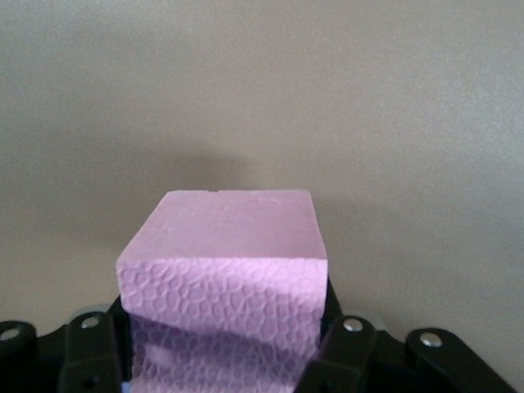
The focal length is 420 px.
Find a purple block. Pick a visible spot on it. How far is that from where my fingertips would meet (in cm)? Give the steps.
Where the fingertips would meet: at (233, 297), depth ≈ 16.4 cm
Purple block: at (221, 272), depth ≈ 11.5 cm
Ahead = object depth − fingertip depth = 11.5 − 16.4 = -4.9 cm
Right of the fingertips ≈ 0.0 cm
Down from the fingertips ≈ -2.6 cm
Total distance = √(ahead² + right² + down²) = √((-4.9)² + 0.0² + (-2.6)²) = 5.5 cm
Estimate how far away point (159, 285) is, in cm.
11.5
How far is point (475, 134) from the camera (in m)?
0.230
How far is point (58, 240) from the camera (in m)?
0.253
